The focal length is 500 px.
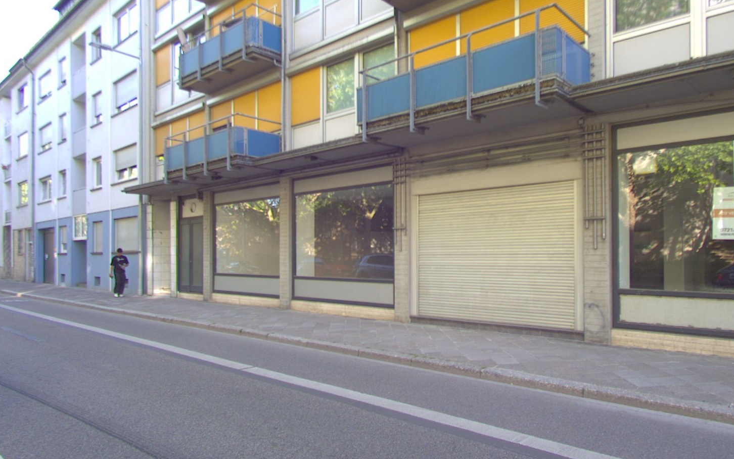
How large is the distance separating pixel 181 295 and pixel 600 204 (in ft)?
45.6

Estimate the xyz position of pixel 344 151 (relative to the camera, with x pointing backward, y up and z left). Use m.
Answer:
(-10.95, 1.62, 0.47)

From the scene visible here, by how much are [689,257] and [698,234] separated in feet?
7.21

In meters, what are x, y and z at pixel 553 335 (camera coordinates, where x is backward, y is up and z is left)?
(-8.24, -1.72, -3.11)

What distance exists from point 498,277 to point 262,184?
7.60 metres

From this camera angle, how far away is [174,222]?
57.3 feet

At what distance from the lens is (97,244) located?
22898mm

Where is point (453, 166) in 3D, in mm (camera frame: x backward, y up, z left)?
(-9811, 1200, -1686)

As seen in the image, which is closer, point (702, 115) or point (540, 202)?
point (702, 115)

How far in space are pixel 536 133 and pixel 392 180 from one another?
11.0ft

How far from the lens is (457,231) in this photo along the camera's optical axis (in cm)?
971

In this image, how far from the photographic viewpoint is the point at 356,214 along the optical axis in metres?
20.6

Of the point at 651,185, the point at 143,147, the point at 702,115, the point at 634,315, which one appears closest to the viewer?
the point at 702,115

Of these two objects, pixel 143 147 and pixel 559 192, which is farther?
pixel 143 147

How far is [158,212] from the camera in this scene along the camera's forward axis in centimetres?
1891

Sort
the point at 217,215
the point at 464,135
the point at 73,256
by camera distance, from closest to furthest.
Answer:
the point at 464,135 → the point at 217,215 → the point at 73,256

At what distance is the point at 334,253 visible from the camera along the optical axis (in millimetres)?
19668

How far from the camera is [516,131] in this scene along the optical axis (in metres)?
8.79

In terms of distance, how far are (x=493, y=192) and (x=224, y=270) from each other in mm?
10013

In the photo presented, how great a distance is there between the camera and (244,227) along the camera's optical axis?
16.8 metres

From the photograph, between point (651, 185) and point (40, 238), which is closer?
point (651, 185)

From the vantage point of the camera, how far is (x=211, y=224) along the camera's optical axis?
16.0m

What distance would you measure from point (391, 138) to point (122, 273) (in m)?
13.6
